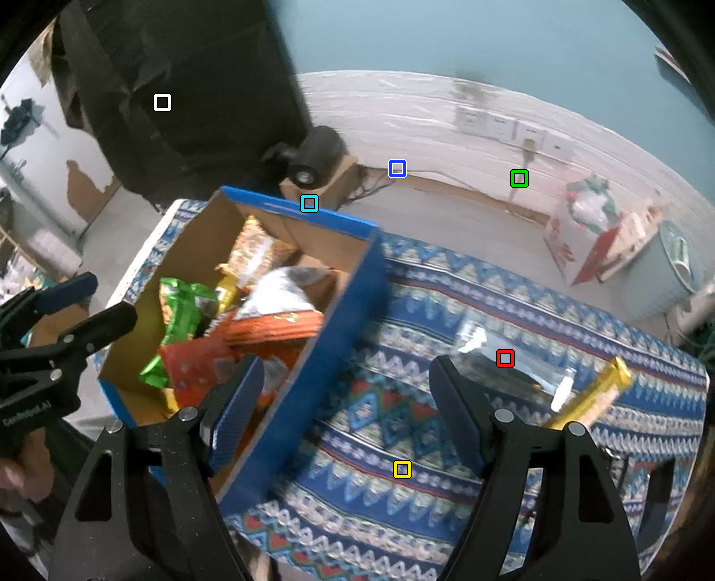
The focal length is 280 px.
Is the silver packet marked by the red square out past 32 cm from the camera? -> No.
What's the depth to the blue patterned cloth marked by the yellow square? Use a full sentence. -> The blue patterned cloth marked by the yellow square appears at a camera distance of 21.2 cm.
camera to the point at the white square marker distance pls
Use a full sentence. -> The range from the camera to the point at the white square marker is 38.2 cm.
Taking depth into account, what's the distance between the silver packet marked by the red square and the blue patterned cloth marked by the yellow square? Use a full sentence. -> The vector from the silver packet marked by the red square to the blue patterned cloth marked by the yellow square has a length of 14.5 cm.
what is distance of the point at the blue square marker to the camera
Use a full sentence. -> The range from the camera to the point at the blue square marker is 83.7 cm.
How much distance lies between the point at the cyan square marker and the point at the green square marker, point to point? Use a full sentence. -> The point at the green square marker lies at a distance from the point at the cyan square marker of about 63.7 cm.
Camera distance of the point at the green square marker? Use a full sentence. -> The depth of the point at the green square marker is 63.5 cm.
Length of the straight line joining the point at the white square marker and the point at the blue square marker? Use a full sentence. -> The actual distance between the point at the white square marker and the point at the blue square marker is close to 71.9 cm.
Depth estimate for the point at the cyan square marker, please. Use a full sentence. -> In this image, the depth of the point at the cyan square marker is roughly 81.1 cm.
